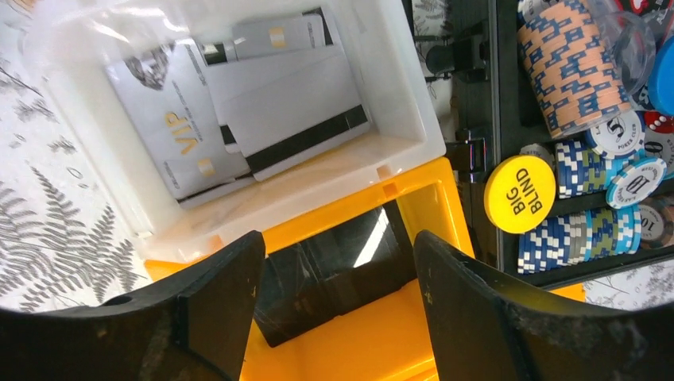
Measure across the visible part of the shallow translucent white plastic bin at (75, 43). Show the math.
Real size ≈ 17.7 cm
Edge pixels: (81, 143), (412, 42)
Size in the image = sqrt((412 - 81)^2 + (143 - 42)^2) = 346 px
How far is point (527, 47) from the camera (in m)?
0.200
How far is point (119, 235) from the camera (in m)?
0.228
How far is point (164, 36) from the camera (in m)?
0.189
